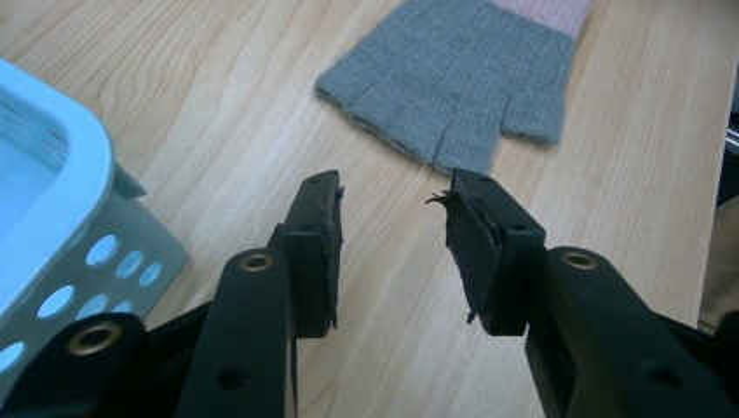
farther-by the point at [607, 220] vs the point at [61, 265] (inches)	4
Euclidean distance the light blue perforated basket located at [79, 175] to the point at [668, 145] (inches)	10
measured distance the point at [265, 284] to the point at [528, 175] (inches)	6
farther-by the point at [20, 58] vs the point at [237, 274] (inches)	4
